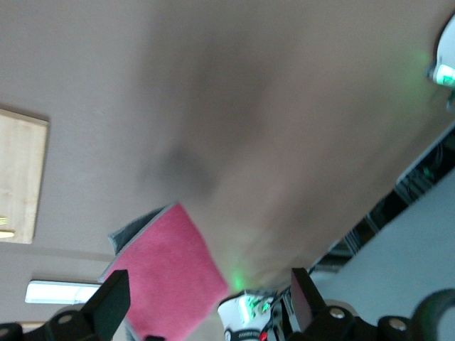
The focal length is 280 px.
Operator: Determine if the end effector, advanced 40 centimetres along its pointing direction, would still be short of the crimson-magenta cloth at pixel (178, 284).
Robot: No
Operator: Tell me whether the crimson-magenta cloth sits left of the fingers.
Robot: Yes
